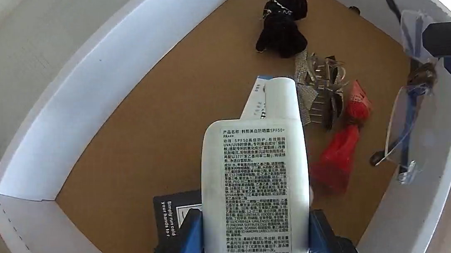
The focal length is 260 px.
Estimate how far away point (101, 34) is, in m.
0.170
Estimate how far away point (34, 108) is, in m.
0.151
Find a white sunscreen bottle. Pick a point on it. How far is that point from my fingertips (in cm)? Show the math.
Where the fingertips would meet: at (251, 217), depth ≈ 13.1 cm
White sunscreen bottle: at (253, 161), depth ≈ 11.4 cm
Ahead = object depth - fingertip depth = 11.4 - 13.1 = -1.7 cm
Right of the fingertips ≈ 0.1 cm
Down from the fingertips ≈ -3.0 cm
Straight-line distance = √(ahead² + right² + down²) = √((-1.7)² + 0.1² + (-3.0)²) = 3.4 cm
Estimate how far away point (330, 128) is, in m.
0.262
